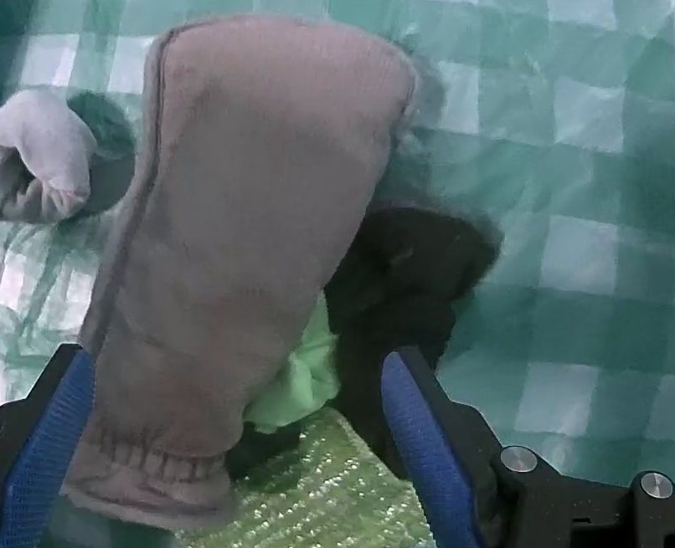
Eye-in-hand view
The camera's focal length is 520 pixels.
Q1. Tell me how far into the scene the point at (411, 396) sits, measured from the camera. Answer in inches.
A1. Maybe 4.2 in.

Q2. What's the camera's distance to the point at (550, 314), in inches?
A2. Depth: 8.0 in.

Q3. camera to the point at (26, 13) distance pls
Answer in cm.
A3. About 22.3 cm.

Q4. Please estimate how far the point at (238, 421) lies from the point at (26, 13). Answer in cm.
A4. roughly 24.6 cm

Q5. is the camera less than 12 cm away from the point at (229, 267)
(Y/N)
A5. N.

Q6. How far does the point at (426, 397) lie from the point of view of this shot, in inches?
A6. 4.0 in or so.

